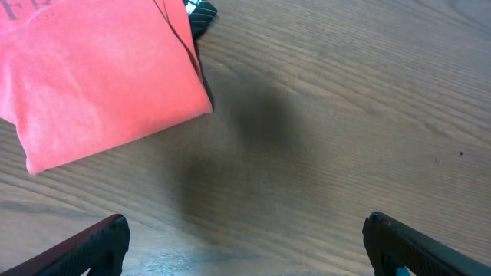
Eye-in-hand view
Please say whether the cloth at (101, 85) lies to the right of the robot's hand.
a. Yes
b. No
b
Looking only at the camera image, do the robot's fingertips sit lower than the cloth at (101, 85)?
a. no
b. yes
b
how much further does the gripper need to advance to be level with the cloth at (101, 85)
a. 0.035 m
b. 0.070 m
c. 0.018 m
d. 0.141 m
d
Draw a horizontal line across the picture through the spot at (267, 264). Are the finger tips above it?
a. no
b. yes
b
